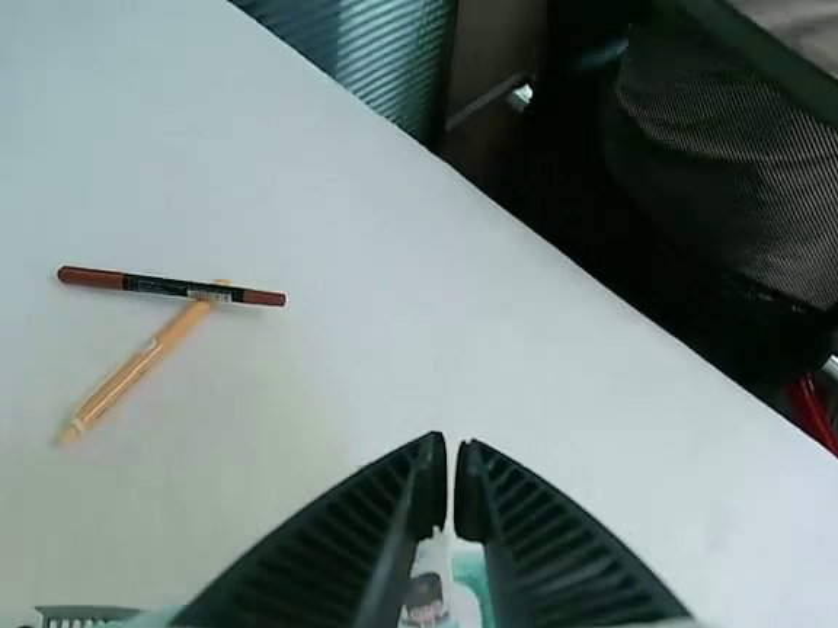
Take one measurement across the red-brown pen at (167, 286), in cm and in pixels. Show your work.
Real size ~ 13.3 cm
Endpoints: (58, 273), (285, 301)
Apparent size = sqrt((285 - 58)**2 + (301 - 273)**2) = 229 px
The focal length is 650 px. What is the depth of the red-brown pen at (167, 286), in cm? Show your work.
Depth = focal length * real size / apparent size = 650 * 13.3 / 229 = 37.8 cm
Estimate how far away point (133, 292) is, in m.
0.413
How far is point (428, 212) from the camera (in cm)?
50.9
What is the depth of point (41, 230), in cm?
41.8
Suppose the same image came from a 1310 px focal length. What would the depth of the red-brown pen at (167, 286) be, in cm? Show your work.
Depth = focal length * real size / apparent size = 1310 * 13.3 / 229 = 76.1 cm
